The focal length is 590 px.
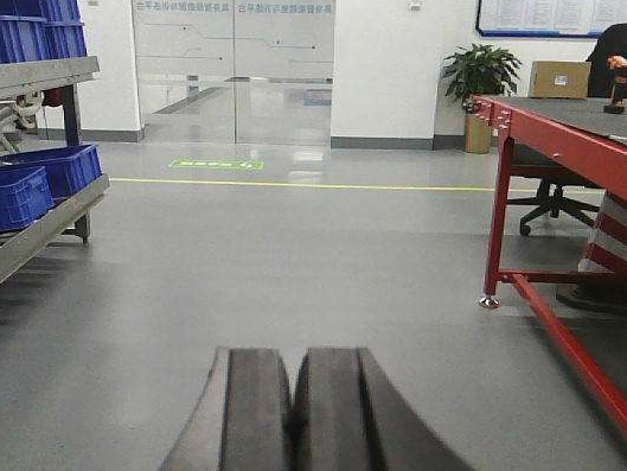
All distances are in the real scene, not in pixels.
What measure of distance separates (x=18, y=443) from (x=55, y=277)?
3.558 feet

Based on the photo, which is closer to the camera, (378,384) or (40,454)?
(378,384)

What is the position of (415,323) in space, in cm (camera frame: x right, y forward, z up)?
(34.9, 202.4, -30.1)

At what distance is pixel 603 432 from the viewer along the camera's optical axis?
1477 mm

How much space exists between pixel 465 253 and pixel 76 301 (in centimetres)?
170.1

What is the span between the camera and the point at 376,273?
97.75 inches

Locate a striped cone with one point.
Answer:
[615,240]

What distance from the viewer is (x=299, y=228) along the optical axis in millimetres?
3049

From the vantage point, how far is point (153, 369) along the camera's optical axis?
5.479 feet

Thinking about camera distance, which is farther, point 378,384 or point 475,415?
point 475,415

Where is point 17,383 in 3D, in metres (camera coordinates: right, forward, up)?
(-0.806, 1.580, -0.404)

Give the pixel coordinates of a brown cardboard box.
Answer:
[560,81]

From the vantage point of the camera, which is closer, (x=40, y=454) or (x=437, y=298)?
(x=40, y=454)

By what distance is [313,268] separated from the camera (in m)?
2.505

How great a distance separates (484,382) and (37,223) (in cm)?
158.2

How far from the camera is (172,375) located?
1638 mm

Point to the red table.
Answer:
[577,144]

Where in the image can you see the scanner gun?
(621, 75)

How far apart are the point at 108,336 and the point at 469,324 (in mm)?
1201

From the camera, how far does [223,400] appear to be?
0.321 ft

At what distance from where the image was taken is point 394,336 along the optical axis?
1926 mm
